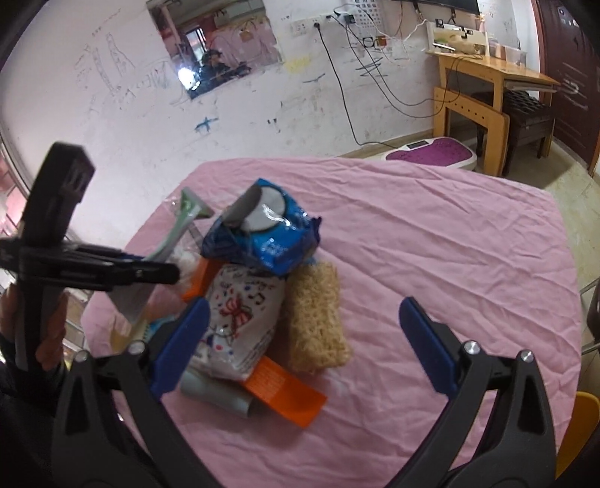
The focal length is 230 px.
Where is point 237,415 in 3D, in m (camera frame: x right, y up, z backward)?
(-0.045, -0.122, -0.118)

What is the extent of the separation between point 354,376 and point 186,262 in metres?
0.161

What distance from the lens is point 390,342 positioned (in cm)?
13.0

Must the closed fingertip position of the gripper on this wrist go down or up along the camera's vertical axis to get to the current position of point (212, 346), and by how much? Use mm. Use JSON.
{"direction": "down", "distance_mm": 28}

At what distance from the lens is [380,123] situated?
1.404m

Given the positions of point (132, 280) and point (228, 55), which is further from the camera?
point (228, 55)

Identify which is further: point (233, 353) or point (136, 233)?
point (136, 233)

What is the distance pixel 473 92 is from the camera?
1078 millimetres

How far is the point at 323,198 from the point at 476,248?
0.516 ft

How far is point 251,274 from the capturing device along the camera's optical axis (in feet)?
0.474

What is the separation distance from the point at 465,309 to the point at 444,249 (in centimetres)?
5.3

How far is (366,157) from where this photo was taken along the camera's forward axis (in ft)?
5.140

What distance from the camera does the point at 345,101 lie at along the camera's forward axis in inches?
49.56

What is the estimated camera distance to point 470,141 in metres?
1.380

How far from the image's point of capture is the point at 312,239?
0.131 m

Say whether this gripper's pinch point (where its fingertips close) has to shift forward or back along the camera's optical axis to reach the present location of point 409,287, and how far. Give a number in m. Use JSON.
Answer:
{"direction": "forward", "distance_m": 0.022}

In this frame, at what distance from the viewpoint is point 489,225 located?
15.8cm

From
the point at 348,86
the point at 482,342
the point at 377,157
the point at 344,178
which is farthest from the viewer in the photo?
the point at 377,157

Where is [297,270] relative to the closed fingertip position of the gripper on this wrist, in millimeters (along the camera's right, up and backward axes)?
(-5, 16, -10)

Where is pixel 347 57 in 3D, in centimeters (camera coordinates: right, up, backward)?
(25.6, 106.4, -105.0)

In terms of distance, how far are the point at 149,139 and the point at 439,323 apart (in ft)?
5.181

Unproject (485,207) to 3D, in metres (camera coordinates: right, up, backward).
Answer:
(0.173, 0.028, -0.170)

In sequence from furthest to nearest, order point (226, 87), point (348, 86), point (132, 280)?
point (348, 86), point (226, 87), point (132, 280)

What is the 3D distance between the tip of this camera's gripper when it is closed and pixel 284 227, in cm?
4.3

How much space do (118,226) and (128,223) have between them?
11.9 cm

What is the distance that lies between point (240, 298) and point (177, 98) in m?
1.386

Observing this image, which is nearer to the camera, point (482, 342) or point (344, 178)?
point (482, 342)
